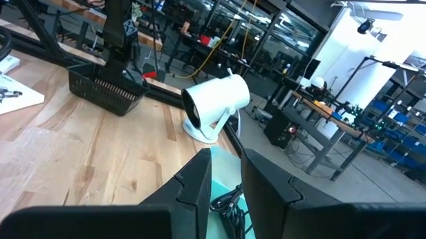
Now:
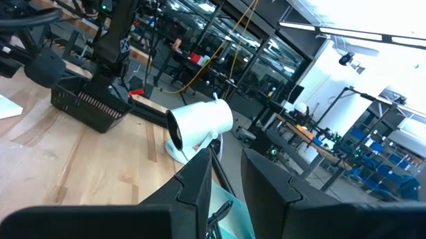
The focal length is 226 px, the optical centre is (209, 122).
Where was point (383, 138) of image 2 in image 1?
[408, 108]
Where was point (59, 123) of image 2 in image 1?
[79, 109]
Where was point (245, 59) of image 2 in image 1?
[256, 38]
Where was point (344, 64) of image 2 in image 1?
[363, 32]
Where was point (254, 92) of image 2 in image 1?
[267, 71]
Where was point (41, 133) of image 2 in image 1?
[64, 118]
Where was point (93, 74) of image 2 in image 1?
[107, 61]
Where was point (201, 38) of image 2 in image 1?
[209, 19]
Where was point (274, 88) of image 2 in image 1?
[288, 65]
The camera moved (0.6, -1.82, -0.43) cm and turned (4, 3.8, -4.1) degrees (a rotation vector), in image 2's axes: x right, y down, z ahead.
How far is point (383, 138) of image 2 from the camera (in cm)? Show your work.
Same point in image 1: (408, 108)
Lens distortion: small
Corrected for the turn = (408, 108) rotated by (-4, -3.8, 4.1) degrees = (383, 137)
Disparity in y = 137 − 138 = -1 px, too small to triangulate
Depth by eye ≈ 414.0 cm
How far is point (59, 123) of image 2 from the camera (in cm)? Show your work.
Same point in image 1: (79, 109)
Lens distortion: small
Corrected for the turn = (79, 109) rotated by (-4, -3.8, 4.1) degrees = (59, 114)
Disparity in y = 114 − 123 = -9 px, too small to triangulate
Depth by eye ≈ 43.8 cm
